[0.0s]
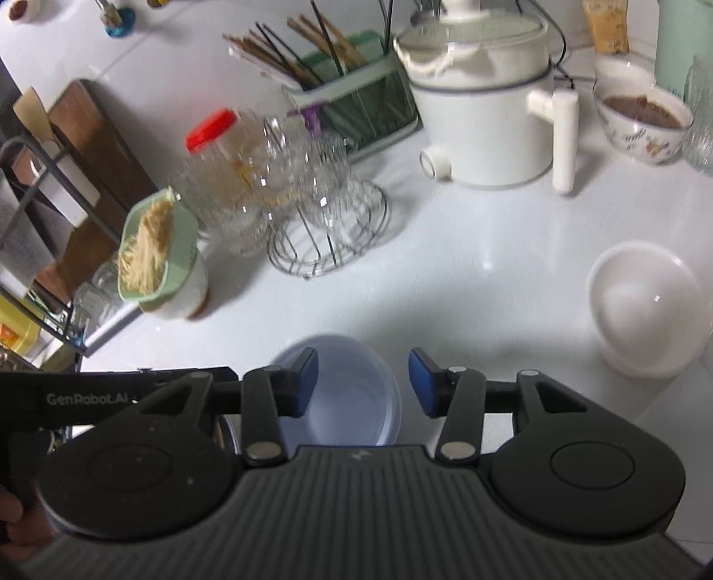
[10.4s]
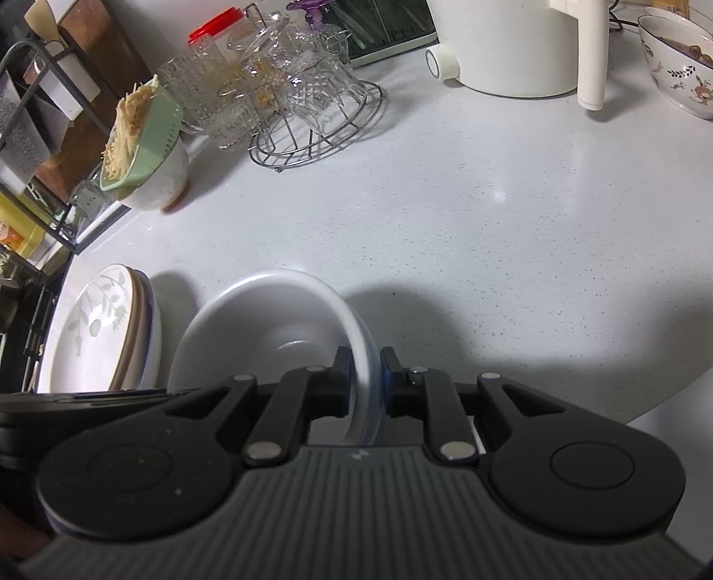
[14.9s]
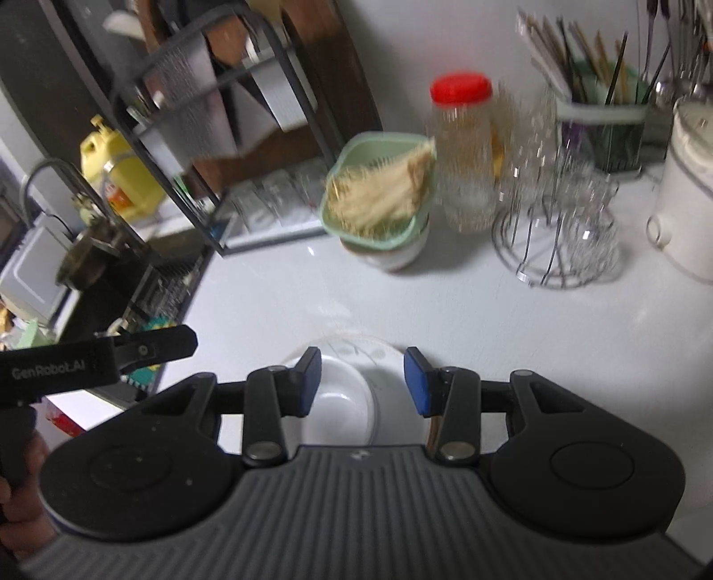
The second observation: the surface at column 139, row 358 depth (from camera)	20.2 centimeters.
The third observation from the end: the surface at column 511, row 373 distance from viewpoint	23.6 centimeters.
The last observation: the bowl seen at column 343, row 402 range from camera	31.3 centimeters.
